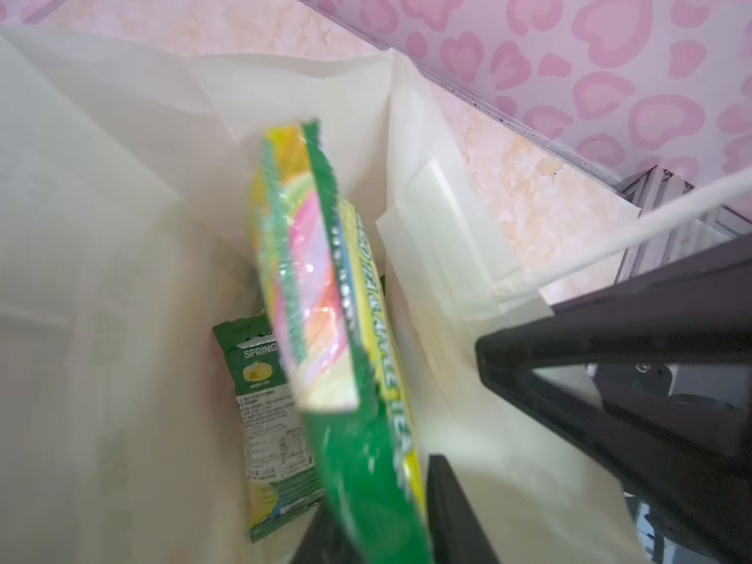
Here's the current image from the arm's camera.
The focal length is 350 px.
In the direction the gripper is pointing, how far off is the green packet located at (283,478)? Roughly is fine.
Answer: 3 inches
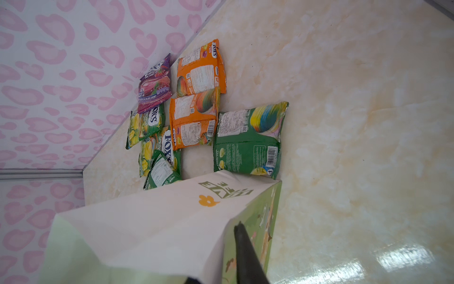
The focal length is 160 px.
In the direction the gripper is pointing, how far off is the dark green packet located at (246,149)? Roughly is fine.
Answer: 8 inches
